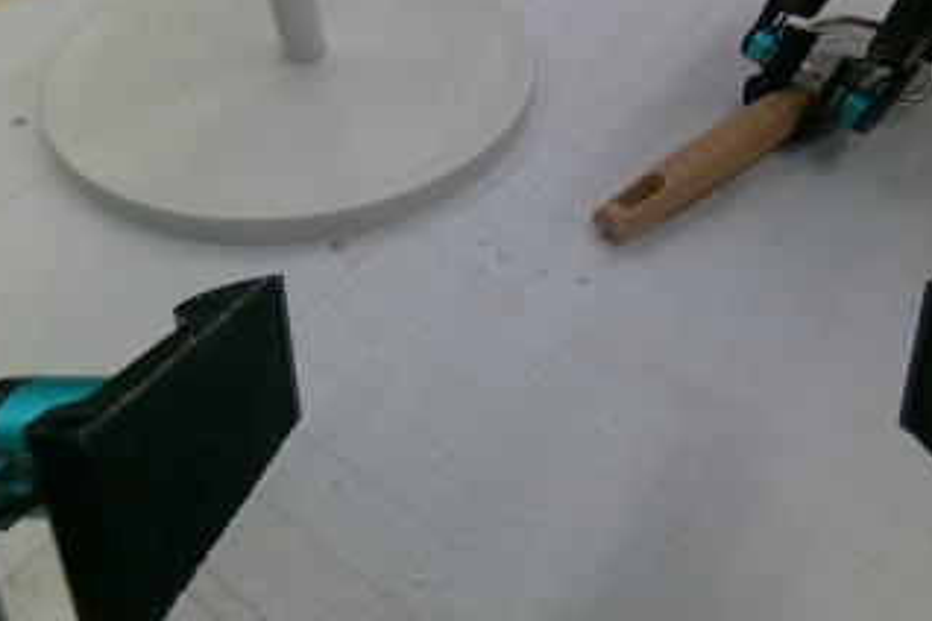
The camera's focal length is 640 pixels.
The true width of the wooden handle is 20 mm.
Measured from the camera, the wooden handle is 252 mm away.
